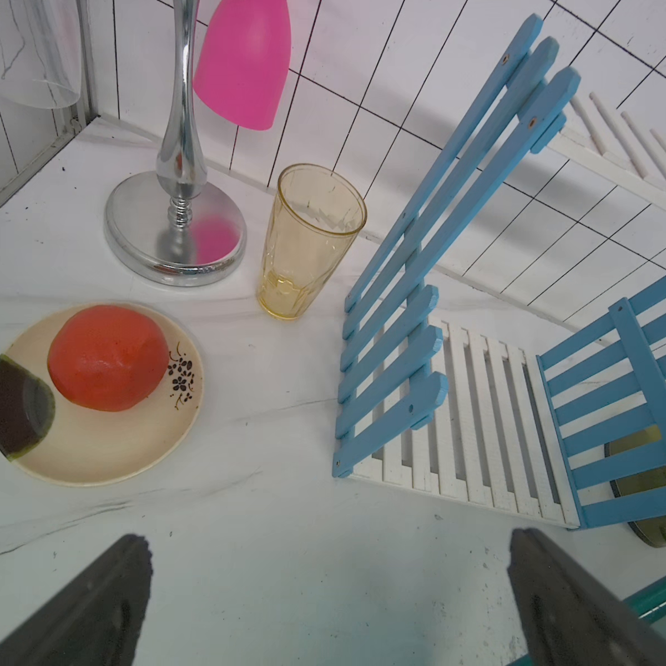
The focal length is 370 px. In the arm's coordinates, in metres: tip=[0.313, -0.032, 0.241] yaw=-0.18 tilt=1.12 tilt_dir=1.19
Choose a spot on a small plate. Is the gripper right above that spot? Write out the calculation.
Small plate: at (74, 445)
Spot straight below the gripper: (190, 589)
Offset right in the image ≈ -0.102 m
Offset up in the image ≈ 0.083 m
Image right, in the arm's axes = (cos(yaw), sin(yaw)) = (cos(-0.18), sin(-0.18)) = (0.984, -0.179)
Image up, in the arm's axes = (-sin(yaw), cos(yaw)) = (0.179, 0.984)
Move = offset right * image right + offset up * image up = -0.102 * (0.984, -0.179) + 0.083 * (0.179, 0.984) = (-0.086, 0.100) m
Target = tip + move = (0.313, -0.032) + (-0.086, 0.100) = (0.227, 0.068) m
Length of the move = sqrt((-0.086)^2 + 0.100^2) = 0.132 m
Lined up (within 0.02 m)? 0.132 >= 0.02, so no
